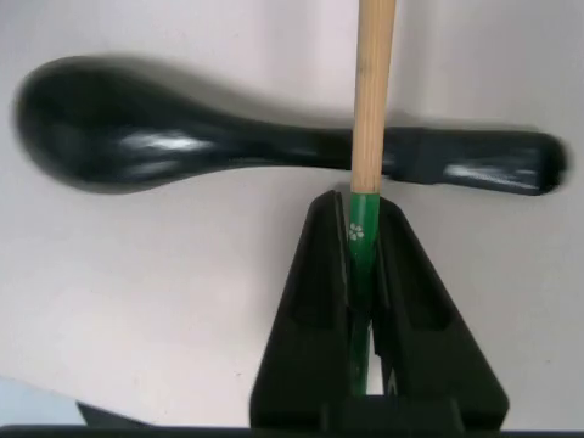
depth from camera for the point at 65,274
roughly 15.2 cm
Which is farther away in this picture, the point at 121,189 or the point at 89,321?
the point at 89,321
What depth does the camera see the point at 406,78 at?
roughly 13.1 cm
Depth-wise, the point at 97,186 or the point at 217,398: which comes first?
the point at 97,186
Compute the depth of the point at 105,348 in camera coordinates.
roughly 15.5 cm
